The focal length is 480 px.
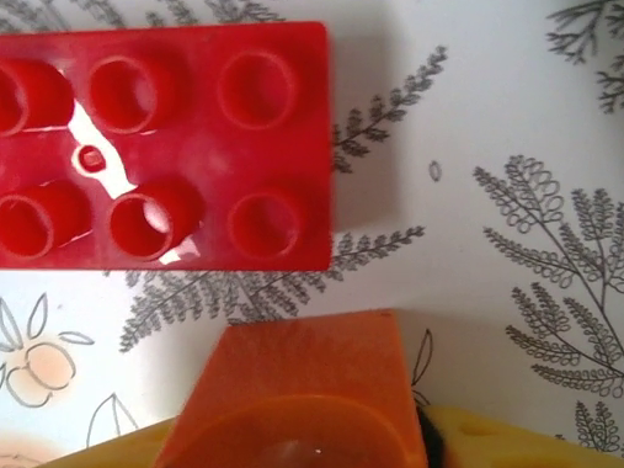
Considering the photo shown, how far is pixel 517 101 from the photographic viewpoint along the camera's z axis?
0.07 meters

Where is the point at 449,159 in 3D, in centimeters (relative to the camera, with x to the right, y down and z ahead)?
(2.2, -1.2, 7.8)

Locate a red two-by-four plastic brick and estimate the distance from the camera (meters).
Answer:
[122, 150], 0.063 meters

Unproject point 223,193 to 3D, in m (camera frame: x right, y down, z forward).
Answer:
(-0.011, -0.005, 0.063)

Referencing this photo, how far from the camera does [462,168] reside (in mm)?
78

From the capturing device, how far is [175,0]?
7.5 centimetres

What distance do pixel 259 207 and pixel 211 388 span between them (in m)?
0.03

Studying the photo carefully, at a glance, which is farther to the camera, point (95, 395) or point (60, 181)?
point (95, 395)

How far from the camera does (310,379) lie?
0.07m

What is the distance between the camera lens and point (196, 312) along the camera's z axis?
90 millimetres

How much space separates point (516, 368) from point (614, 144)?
1.65 inches

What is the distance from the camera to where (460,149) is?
7.7 cm

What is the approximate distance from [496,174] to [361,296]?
3.1 centimetres

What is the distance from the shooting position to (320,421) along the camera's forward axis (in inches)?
2.52

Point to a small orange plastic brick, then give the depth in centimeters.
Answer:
(294,415), 6.4 centimeters

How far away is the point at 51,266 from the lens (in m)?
0.07

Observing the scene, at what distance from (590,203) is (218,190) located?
59 millimetres

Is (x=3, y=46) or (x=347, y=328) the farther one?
(x=347, y=328)
